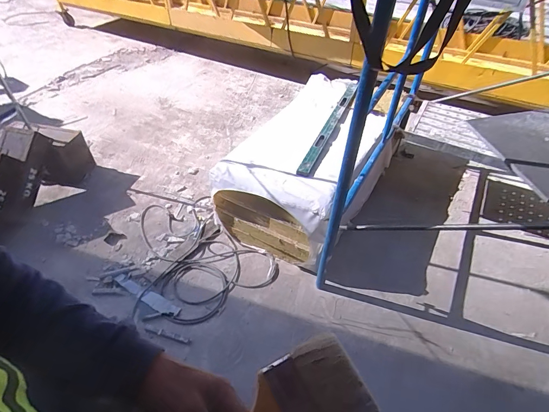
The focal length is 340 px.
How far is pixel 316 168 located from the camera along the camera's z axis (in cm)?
157.2

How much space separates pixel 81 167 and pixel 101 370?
2.027m

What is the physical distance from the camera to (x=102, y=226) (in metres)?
1.884

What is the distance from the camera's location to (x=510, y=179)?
206.3 centimetres

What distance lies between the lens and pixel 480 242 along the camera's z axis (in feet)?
5.691

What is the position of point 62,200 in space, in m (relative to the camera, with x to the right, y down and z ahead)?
(-1.245, -0.030, 2.014)

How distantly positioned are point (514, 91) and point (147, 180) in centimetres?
254.9

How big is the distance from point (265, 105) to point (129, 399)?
2647mm

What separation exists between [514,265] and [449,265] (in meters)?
0.298

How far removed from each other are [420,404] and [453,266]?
2.283 ft

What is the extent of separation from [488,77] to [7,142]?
114.32 inches

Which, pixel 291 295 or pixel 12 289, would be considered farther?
pixel 291 295

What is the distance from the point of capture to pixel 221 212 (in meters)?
1.734

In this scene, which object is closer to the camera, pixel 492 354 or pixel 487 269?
pixel 492 354

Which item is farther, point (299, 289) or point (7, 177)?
point (7, 177)

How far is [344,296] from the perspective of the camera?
1535 millimetres

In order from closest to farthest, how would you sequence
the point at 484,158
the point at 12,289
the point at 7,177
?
the point at 12,289 < the point at 484,158 < the point at 7,177

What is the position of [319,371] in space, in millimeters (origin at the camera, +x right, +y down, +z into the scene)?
(47, 173, 359)

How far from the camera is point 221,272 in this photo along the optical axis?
163.1 cm

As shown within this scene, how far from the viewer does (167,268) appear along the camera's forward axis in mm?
1632

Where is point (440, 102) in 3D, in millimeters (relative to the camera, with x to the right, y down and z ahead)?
(930, -583, 1923)

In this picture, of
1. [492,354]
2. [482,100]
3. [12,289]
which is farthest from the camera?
[482,100]

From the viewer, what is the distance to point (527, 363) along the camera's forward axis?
131.8 cm
